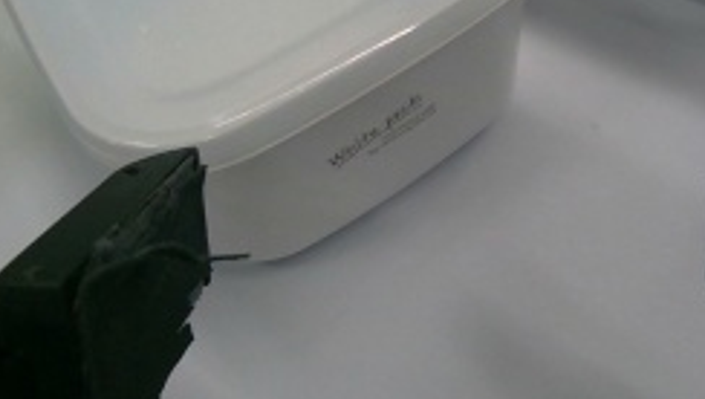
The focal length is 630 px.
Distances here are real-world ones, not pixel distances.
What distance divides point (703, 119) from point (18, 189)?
206mm

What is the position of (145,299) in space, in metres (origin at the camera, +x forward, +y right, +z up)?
(0.079, -0.025, -0.012)

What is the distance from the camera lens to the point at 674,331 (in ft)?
0.473

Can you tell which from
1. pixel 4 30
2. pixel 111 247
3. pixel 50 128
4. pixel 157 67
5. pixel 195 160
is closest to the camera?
pixel 111 247

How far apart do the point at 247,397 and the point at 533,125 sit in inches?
4.18

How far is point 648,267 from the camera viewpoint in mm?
153

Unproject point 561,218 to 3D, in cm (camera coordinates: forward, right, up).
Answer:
(16.4, 5.6, -0.5)

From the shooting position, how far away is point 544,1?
20.2 centimetres

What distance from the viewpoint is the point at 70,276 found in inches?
2.67

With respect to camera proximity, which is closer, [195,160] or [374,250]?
[195,160]

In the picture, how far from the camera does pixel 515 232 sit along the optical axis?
6.46 inches

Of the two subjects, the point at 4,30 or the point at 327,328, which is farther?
the point at 4,30

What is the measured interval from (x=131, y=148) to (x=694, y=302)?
0.131 meters

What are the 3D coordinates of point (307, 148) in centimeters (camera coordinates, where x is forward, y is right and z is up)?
(13.9, -1.0, 1.1)

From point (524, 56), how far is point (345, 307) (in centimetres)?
9.6

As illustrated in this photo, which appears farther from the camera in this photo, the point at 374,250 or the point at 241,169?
the point at 374,250

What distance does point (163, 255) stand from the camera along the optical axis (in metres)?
0.083

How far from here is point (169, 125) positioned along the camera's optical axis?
0.404 ft

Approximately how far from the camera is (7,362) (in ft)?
0.227

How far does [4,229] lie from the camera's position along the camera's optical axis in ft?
0.642

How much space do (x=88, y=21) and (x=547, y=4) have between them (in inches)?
5.51

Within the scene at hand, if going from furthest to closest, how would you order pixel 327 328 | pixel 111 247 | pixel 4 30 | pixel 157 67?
pixel 4 30 > pixel 327 328 > pixel 157 67 > pixel 111 247

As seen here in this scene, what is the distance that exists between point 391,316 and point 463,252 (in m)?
0.025
